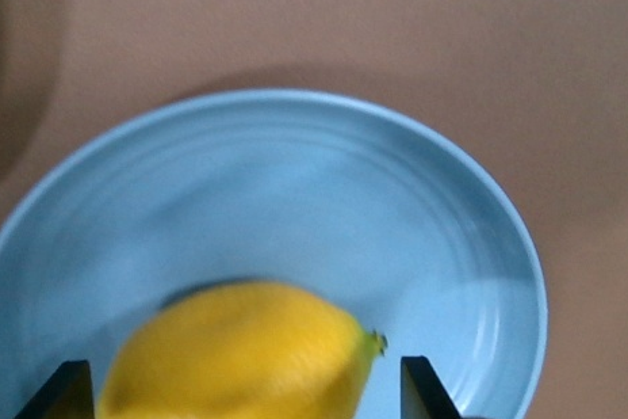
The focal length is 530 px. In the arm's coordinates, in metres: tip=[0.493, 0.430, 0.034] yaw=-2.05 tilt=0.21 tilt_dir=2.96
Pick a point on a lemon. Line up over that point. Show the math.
Lemon: pixel (240, 380)
Spot straight below the gripper: (247, 365)
Offset right in the picture ≈ -0.002 m
Offset up in the picture ≈ 0.000 m
Picture right, in the arm's axes = (cos(yaw), sin(yaw)) = (cos(-2.05), sin(-2.05)) = (-0.461, -0.887)
Picture up, in the arm's axes = (-sin(yaw), cos(yaw)) = (0.887, -0.461)
Move = offset right × picture right + offset up × picture up = -0.002 × (-0.461, -0.887) + 0.000 × (0.887, -0.461) = (0.001, 0.002) m
Goal = tip + move = (0.493, 0.430) + (0.001, 0.002) = (0.494, 0.432) m
Distance to move = √(0.001² + 0.002²) = 0.002 m
Lined up to begin with (within 0.02 m)? 0.002 < 0.02, so yes
